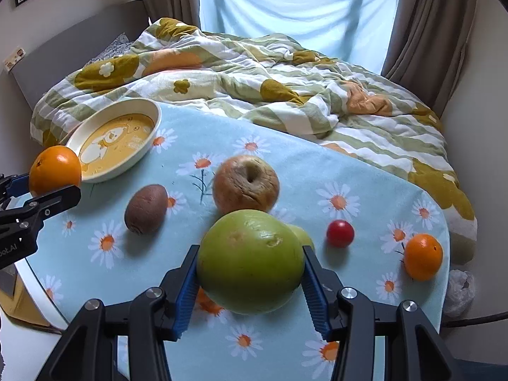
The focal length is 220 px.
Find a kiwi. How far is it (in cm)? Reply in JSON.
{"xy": [145, 210], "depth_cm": 21.7}
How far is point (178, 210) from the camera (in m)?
0.255
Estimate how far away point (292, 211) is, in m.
0.256
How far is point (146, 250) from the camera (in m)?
0.226
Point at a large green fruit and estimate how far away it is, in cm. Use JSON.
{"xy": [249, 255], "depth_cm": 8.9}
